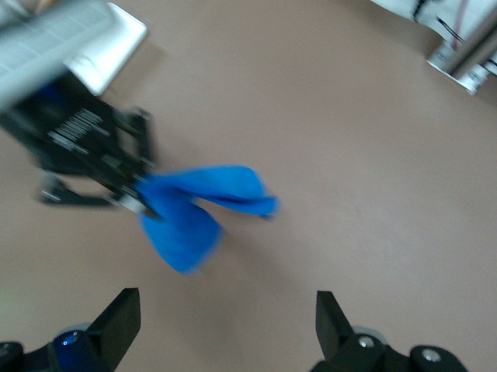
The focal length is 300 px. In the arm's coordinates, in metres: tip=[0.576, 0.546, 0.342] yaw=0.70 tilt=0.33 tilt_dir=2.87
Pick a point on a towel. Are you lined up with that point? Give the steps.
Towel: at (195, 208)
Where the gripper would land: (281, 253)
Error right in the picture ≈ -0.096 m
Error up in the picture ≈ 0.066 m
Picture right, in the arm's axes = (cos(yaw), sin(yaw)) = (cos(0.70), sin(0.70)) = (0.765, 0.644)
Picture up, in the arm's axes = (-sin(yaw), cos(yaw)) = (-0.644, 0.765)
Move = error right * picture right + error up * picture up = -0.096 * (0.765, 0.644) + 0.066 * (-0.644, 0.765) = (-0.116, -0.011) m
Target = tip + move = (0.576, 0.546) + (-0.116, -0.011) = (0.460, 0.535) m
Distance to move = sqrt((-0.116)^2 + (-0.011)^2) = 0.117 m
Lined up (within 0.02 m)? 0.117 >= 0.02, so no
